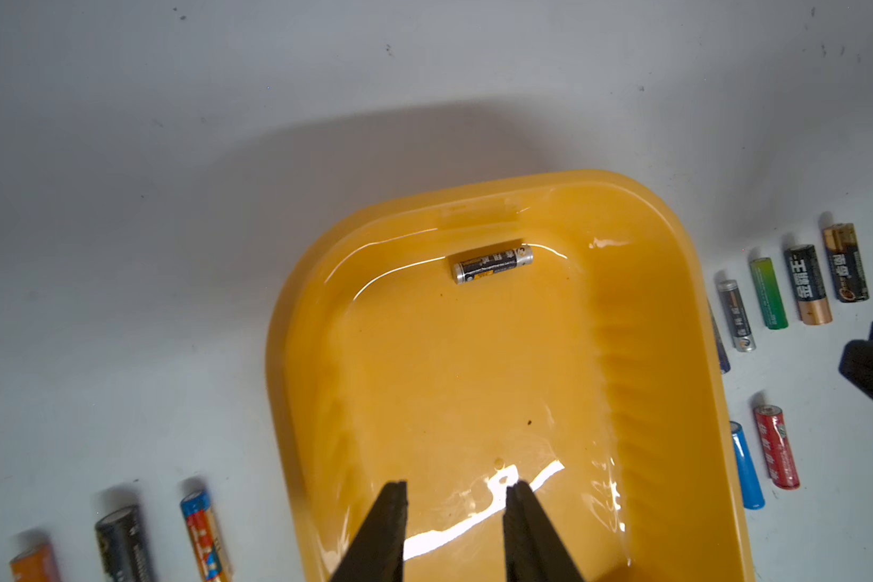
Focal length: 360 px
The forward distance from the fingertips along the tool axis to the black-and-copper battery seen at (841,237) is 164 millimeters.
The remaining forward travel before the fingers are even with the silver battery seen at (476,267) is 102 millimeters.
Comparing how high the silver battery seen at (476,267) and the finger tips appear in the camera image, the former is higher.
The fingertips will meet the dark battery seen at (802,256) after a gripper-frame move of 220 millimeters right, 5 millimeters up and 152 millimeters forward.
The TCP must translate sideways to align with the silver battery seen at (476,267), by 8 millimeters right.
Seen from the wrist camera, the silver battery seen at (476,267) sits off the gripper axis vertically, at 19 millimeters up.
